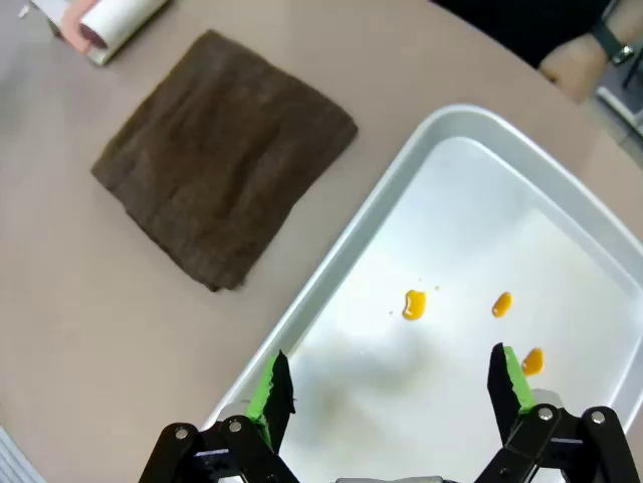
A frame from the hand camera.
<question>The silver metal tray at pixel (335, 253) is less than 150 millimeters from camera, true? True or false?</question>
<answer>false</answer>
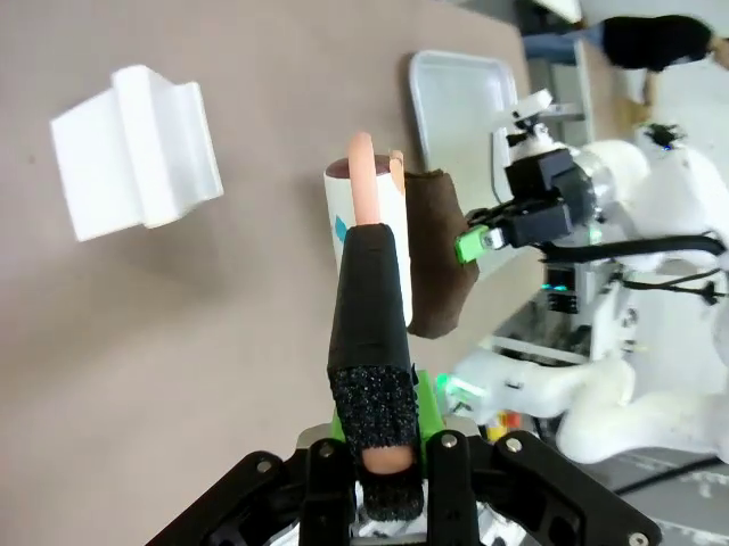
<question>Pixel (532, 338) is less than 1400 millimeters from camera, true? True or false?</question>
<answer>false</answer>
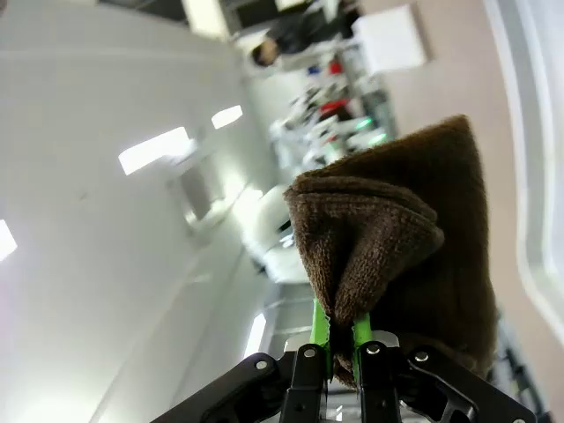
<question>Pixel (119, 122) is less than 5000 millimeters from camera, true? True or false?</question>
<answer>true</answer>
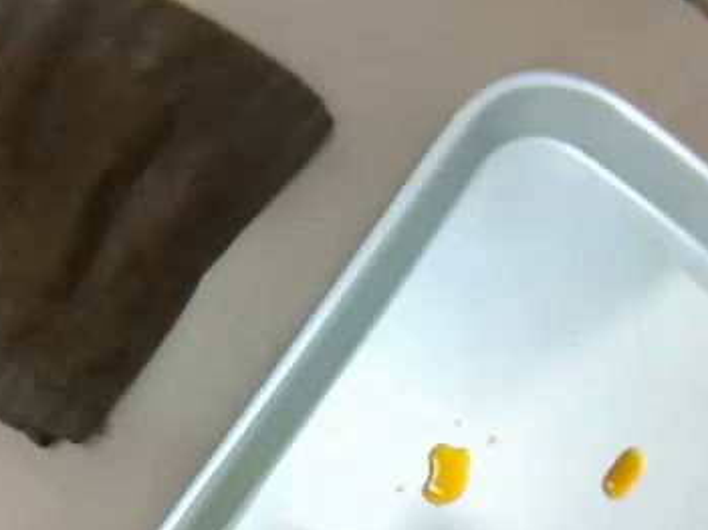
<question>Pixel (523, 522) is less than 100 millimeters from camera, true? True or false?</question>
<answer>false</answer>
